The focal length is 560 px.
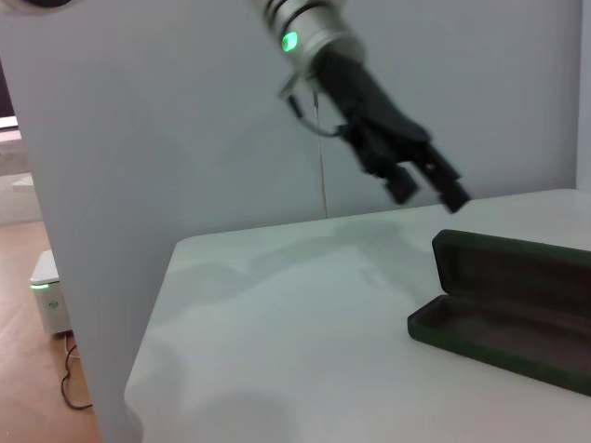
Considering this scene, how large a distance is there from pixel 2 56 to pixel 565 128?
0.783 metres

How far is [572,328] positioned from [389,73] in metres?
0.437

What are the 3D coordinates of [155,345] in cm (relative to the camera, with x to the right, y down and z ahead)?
(-12.6, 11.3, 51.5)

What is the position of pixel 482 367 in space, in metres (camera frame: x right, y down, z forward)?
(0.148, 0.116, 0.448)

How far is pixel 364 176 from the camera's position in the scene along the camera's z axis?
832mm

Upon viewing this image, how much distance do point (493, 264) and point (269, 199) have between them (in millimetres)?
383

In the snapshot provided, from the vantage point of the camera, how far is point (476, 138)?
84.1 cm

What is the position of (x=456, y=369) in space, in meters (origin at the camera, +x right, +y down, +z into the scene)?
(0.128, 0.118, 0.448)

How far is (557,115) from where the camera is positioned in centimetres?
85.0

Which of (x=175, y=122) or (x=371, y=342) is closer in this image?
(x=371, y=342)

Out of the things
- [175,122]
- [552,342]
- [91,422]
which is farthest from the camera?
[91,422]

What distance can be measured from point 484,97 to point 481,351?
47.8 cm

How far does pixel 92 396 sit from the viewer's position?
2.805 feet

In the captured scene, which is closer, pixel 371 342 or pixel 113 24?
pixel 371 342

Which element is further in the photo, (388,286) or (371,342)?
(388,286)

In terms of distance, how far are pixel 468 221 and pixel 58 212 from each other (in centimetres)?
55.8

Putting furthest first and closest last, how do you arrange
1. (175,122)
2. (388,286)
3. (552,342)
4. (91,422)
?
1. (91,422)
2. (175,122)
3. (388,286)
4. (552,342)

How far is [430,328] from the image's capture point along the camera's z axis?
1.597ft

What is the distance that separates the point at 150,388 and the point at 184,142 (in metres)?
0.399

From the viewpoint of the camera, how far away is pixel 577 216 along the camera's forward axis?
76.4 cm

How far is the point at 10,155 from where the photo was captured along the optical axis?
3.170 m

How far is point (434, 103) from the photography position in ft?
2.656

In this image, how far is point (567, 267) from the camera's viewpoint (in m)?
0.469
